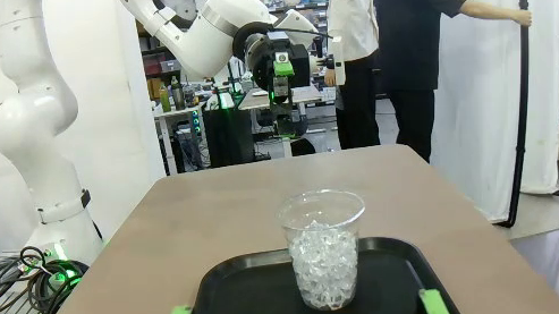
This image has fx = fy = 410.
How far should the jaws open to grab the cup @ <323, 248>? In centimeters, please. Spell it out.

Seven centimetres.

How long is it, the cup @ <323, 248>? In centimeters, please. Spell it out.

Twelve centimetres.

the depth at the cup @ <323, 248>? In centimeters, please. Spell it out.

Thirty-seven centimetres.

